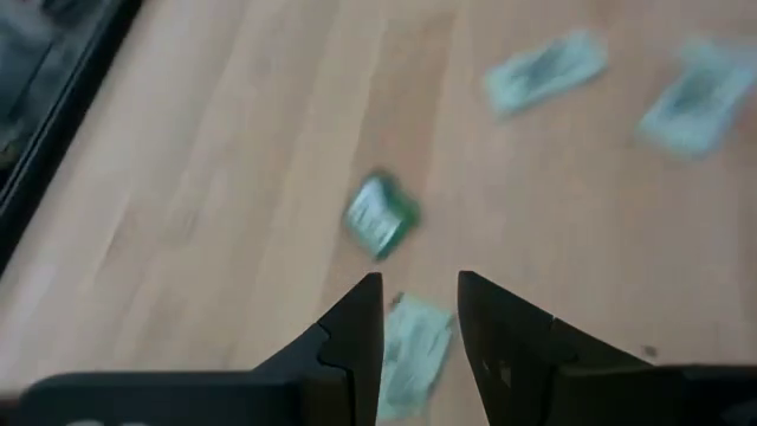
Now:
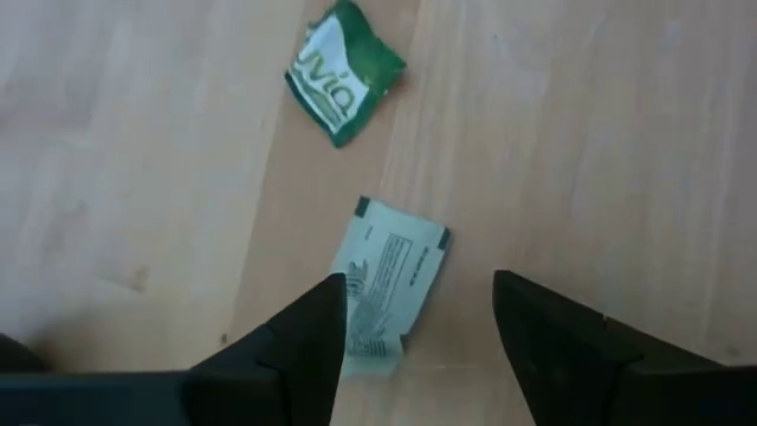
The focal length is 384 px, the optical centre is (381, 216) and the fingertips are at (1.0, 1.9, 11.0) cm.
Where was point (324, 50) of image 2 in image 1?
[369, 200]
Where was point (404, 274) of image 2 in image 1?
[425, 348]
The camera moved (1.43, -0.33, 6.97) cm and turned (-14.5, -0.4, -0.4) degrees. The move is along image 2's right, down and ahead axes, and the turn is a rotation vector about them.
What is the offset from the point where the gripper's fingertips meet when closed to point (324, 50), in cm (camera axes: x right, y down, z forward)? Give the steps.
Same point in image 1: (369, 200)
Lens distortion: small
With the camera's turn undone = (369, 200) rotated by (14.5, 0.4, 0.4) degrees = (372, 99)
Shift in y = 99 − 50 = 49 px
Pixels from centre = 99 − 216 = -117 px
Depth = (focal length × move down − pixels from centre × move ahead) ÷ shift = (384 × (-0.33) − (-117) × 6.97) ÷ 49 = (-126.72 − (-815.49)) ÷ 49 = 688.77 ÷ 49 = 14.1 cm
Right of the camera = (x − centre x) × depth ÷ focal length = (324 − 381) × 14.1 ÷ 384 = -2.1 cm
Down from the camera = (y − centre y) × depth ÷ focal length = (50 − 216) × 14.1 ÷ 384 = -6.1 cm
Offset = (right, down, depth) − fingertips = (-2.1, -6.1, 14.1) − (1.0, 1.9, 11.0) = (-3.1, -8.0, 3.1) cm
If I closed now, would that point be between the fingertips? no
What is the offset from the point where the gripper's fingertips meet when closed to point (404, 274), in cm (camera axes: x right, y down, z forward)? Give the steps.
Same point in image 1: (425, 348)
Lens distortion: small
With the camera's turn undone = (425, 348) rotated by (14.5, 0.4, 0.4) degrees = (425, 246)
Shift in y = 246 − 274 = -28 px
Pixels from centre = 246 − 216 = 30 px
Depth = (focal length × move down − pixels from centre × move ahead) ÷ shift = (384 × (-0.33) − 30 × 6.97) ÷ (-28) = (-126.72 − 209.1) ÷ (-28) = -335.82 ÷ (-28) = 12.0 cm
Right of the camera = (x − centre x) × depth ÷ focal length = (404 − 381) × 12.0 ÷ 384 = 0.7 cm
Down from the camera = (y − centre y) × depth ÷ focal length = (274 − 216) × 12.0 ÷ 384 = 1.8 cm
Offset = (right, down, depth) − fingertips = (0.7, 1.8, 12.0) − (1.0, 1.9, 11.0) = (-0.3, -0.1, 1.0) cm
If I closed now, would that point be between the fingertips? maybe
